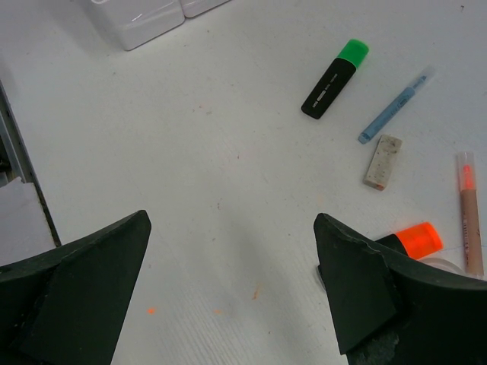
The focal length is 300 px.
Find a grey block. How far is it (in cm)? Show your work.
Pixel: (383, 163)
Edges: (373, 158), (392, 166)
Apparent span = √((392 − 373)² + (166 − 158)²) = 21 px
True span ≈ 1.9 cm
Depth = focal length × true span ÷ apparent span = 300 × 1.9 ÷ 21 = 27.1 cm
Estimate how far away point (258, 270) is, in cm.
27.2
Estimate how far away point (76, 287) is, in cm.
8.4
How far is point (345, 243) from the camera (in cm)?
10.8
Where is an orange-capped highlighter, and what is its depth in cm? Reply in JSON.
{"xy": [418, 241], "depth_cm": 25.1}
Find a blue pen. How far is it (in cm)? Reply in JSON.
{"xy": [413, 87], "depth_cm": 31.6}
